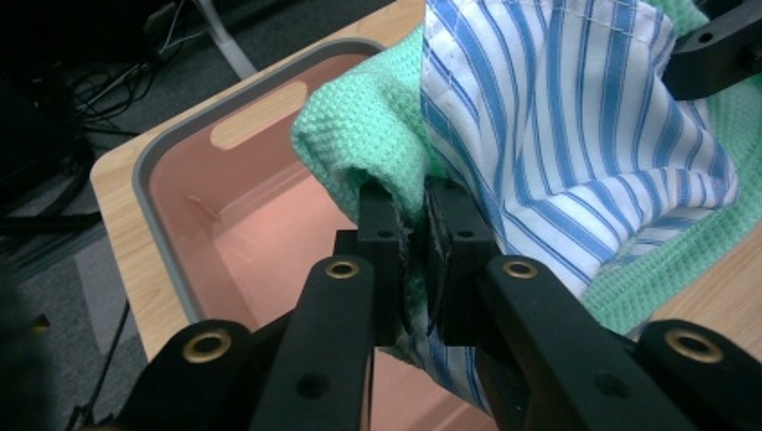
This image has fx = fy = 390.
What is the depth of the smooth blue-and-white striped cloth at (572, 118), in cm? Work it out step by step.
Physical size: about 5.9 cm
Edges: (449, 171), (658, 81)
Apparent size = sqrt((658 - 449)^2 + (171 - 81)^2) = 228 px
Distance from the camera = focal length * physical size / apparent size = 390 * 5.9 / 228 = 10.1 cm
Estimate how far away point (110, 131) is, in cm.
138.5
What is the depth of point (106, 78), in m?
1.57
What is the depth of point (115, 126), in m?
1.43
